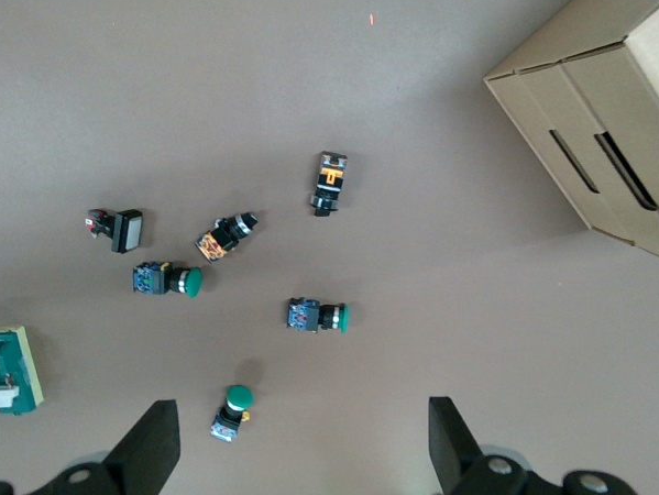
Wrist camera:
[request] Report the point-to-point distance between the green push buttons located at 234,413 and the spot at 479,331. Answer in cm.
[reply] The distance from the green push buttons located at 234,413 to the spot at 479,331 is 35.8 centimeters.
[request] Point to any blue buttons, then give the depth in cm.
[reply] No blue buttons in view, so I can't say.
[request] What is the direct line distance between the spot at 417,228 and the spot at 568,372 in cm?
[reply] The spot at 568,372 lies at a distance from the spot at 417,228 of about 31.7 centimeters.
